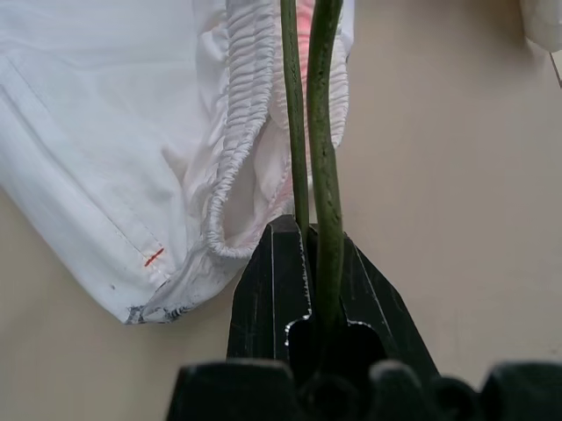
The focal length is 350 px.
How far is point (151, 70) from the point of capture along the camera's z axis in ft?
0.517

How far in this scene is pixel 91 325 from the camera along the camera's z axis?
0.142 meters

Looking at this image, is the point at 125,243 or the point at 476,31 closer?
the point at 125,243

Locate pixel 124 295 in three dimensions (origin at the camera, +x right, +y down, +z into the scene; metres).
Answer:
(-0.055, 0.031, 0.124)

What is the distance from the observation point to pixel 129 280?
12.4 centimetres

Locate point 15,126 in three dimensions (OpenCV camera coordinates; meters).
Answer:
(-0.103, -0.033, 0.135)

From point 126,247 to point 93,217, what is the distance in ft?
0.060

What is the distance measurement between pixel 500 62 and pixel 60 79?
25.9 centimetres

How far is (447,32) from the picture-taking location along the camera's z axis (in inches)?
8.76

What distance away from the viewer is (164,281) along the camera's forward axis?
123 mm

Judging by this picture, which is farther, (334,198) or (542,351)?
(542,351)

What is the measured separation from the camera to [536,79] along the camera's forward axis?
0.236 metres

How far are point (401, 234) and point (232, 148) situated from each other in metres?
0.112

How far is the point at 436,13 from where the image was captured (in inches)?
8.77

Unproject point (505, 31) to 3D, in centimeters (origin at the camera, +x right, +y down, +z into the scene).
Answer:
(15.7, -12.3, 23.7)

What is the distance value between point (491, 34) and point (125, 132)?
0.794ft

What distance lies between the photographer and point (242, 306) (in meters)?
0.063

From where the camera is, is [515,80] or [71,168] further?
[515,80]

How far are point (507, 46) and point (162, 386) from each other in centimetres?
29.1

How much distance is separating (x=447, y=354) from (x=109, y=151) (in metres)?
0.190

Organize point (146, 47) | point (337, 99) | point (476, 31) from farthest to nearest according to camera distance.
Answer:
point (476, 31)
point (146, 47)
point (337, 99)

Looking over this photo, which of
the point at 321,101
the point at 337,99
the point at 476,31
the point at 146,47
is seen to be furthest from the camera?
the point at 476,31

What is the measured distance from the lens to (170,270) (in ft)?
0.412
